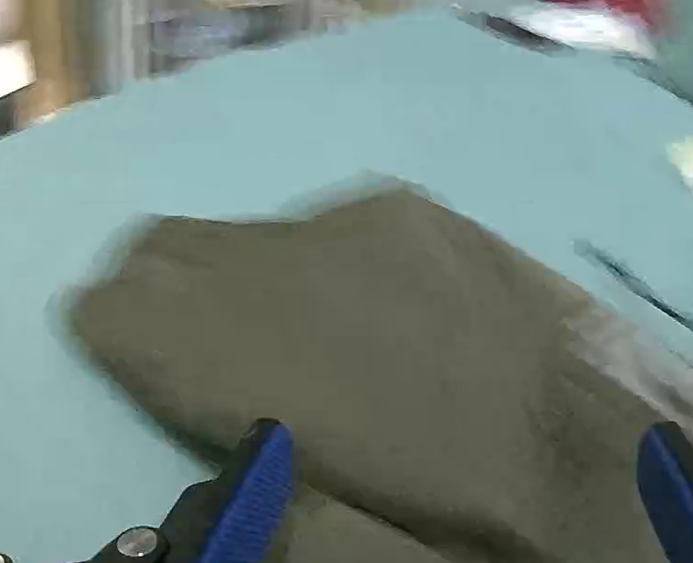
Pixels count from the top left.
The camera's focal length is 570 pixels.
the point at <382, 2> camera range: 163 cm
relative depth the point at <372, 72> wrt the point at <689, 485>: 64 cm
nearer of the point at <353, 500> and the point at <593, 92>: the point at <353, 500>
measured depth of the point at <126, 104>: 60 cm
Euclidean the point at <689, 485>–the point at <593, 92>: 81 cm
the point at <171, 544> to the point at <126, 104> straight line: 62 cm
dist the point at <382, 2> to the point at <372, 72>: 108 cm
the point at <171, 544> distance from viewpoint: 8 cm
